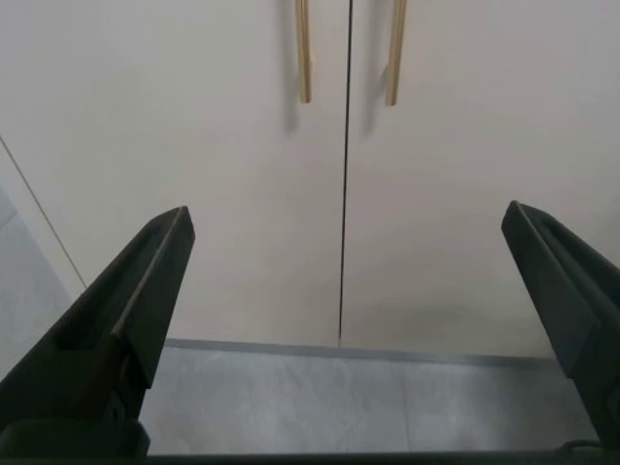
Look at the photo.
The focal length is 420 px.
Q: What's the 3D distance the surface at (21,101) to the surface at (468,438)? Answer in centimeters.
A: 79.6 cm
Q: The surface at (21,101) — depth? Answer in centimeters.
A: 42.3 cm
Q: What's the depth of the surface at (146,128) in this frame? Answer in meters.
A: 0.439 m
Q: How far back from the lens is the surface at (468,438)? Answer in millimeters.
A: 711 mm
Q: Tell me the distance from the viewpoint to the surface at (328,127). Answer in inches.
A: 16.9 in
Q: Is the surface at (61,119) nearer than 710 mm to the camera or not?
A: yep
